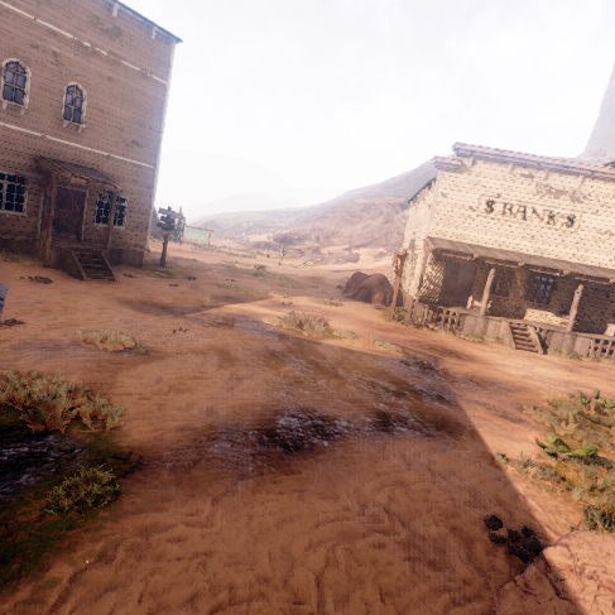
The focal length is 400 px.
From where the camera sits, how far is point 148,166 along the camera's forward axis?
1949 cm

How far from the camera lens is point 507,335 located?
17578mm

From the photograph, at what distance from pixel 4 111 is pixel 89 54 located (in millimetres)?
4110

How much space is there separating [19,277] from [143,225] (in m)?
7.50

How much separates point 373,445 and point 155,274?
15465 millimetres

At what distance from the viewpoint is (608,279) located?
1745cm

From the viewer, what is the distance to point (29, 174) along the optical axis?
15.9 meters

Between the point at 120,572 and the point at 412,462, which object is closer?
the point at 120,572

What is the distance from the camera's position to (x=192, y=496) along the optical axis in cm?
455

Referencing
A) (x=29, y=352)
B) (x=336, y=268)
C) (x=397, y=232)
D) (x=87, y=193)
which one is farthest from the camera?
(x=397, y=232)

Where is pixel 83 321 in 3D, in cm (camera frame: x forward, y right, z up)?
(1004, -538, -31)

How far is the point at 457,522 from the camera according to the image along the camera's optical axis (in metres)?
4.82

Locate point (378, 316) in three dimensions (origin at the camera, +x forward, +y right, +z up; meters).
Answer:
(18.82, 3.34, -0.38)

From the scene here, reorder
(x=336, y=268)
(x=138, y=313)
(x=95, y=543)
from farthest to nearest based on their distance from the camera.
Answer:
1. (x=336, y=268)
2. (x=138, y=313)
3. (x=95, y=543)

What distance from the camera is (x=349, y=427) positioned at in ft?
22.6

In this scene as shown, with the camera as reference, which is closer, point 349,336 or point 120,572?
point 120,572

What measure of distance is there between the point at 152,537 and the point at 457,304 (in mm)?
20243

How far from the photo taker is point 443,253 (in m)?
18.2

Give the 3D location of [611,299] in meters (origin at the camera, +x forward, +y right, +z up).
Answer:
(19.46, 15.17, 0.40)

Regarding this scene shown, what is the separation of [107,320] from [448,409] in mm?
8483

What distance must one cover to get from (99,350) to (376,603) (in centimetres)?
681

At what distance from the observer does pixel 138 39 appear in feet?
58.0
